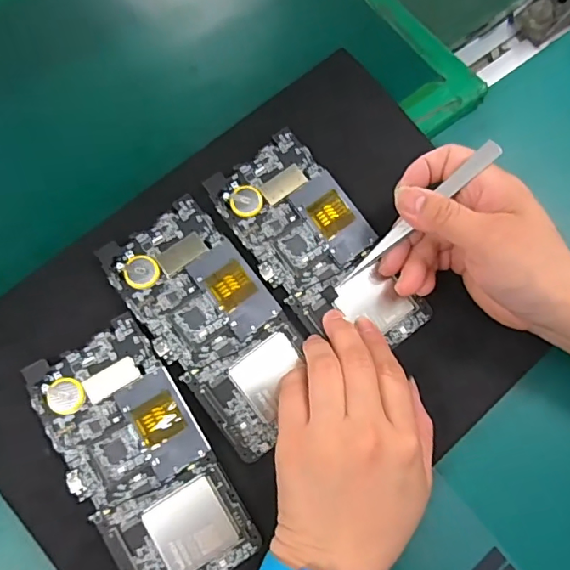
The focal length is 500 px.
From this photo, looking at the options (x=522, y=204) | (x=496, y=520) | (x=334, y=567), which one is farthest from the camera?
(x=496, y=520)

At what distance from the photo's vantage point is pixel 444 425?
305 millimetres

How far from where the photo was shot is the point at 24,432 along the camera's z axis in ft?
0.940

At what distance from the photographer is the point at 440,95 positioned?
0.363 meters

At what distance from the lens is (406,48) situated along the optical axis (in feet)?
1.246

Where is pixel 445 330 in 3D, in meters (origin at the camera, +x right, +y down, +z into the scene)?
(0.103, 0.029, 0.315)

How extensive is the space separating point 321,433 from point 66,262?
181 mm

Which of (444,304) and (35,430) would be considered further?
(444,304)

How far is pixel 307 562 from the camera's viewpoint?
0.241 metres

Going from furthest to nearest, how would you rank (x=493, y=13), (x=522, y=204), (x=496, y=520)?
1. (x=493, y=13)
2. (x=496, y=520)
3. (x=522, y=204)

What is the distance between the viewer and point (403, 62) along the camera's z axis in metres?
0.391

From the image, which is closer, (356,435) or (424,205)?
(356,435)

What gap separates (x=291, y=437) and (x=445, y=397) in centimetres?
11.0

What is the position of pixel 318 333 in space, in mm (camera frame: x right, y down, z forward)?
(21, 30, 312)

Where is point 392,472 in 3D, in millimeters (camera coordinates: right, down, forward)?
(53, 92, 243)

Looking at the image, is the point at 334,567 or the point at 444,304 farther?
the point at 444,304

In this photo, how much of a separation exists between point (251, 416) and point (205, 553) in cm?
7.7

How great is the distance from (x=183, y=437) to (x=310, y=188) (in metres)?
0.172

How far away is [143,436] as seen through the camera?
0.948 ft

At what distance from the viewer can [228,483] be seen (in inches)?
11.36

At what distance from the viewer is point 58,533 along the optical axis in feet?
0.918

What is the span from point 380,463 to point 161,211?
200 millimetres

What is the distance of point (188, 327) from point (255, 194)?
9.4 cm
